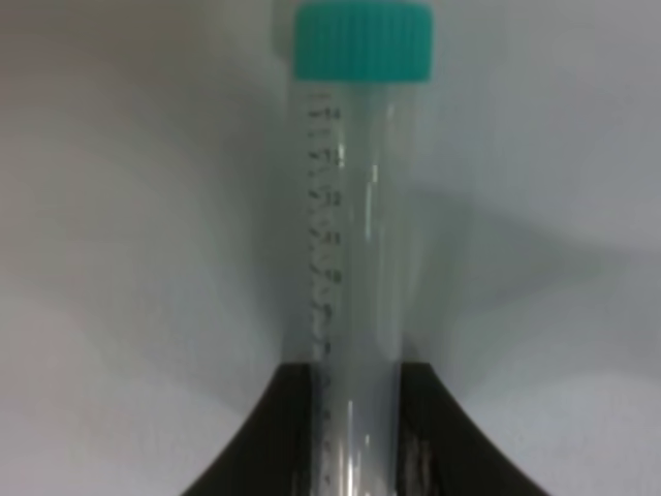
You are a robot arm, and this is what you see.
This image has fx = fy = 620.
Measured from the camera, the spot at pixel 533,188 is 13 centimetres away.
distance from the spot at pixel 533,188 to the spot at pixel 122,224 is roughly 9 centimetres
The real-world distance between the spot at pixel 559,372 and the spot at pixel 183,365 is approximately 8 centimetres.
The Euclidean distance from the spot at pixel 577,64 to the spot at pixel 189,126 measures 8 centimetres.
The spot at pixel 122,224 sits 13 centimetres from the camera.
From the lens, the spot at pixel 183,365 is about 14 centimetres away.
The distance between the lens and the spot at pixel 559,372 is 14 centimetres.
